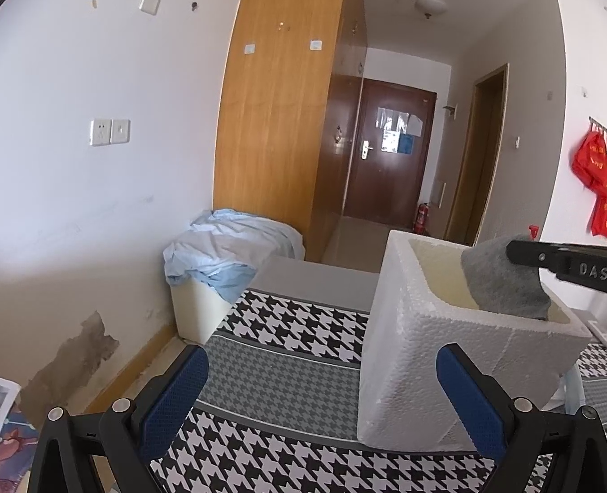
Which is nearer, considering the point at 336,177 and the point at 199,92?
the point at 199,92

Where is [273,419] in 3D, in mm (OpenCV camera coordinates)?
(-32, 168, 231)

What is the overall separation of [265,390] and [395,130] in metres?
3.814

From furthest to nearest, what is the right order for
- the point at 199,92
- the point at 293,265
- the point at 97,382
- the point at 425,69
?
the point at 425,69 → the point at 199,92 → the point at 97,382 → the point at 293,265

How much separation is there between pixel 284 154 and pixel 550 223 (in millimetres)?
1489

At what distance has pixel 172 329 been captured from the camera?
1.300 m

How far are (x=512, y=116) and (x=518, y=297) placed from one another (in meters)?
2.079

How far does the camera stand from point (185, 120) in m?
1.113

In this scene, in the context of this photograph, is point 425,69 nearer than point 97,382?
No

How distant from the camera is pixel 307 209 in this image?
145.0cm

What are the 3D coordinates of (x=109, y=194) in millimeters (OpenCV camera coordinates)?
(-686, -194, 787)

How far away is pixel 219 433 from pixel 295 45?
5.071 feet

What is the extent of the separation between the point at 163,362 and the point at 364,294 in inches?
44.72

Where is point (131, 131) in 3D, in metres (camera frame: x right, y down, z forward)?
(-0.636, -0.433, 0.811)

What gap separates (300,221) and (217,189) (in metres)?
0.520

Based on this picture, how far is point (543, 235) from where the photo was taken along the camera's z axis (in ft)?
3.493

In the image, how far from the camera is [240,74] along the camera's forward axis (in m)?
1.267

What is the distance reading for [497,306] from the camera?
0.188 m

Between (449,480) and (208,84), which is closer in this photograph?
(449,480)

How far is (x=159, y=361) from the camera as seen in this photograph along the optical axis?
3.733 feet

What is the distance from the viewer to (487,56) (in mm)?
1736

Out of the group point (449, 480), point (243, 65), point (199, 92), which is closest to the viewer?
point (449, 480)

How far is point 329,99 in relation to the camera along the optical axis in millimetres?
1314
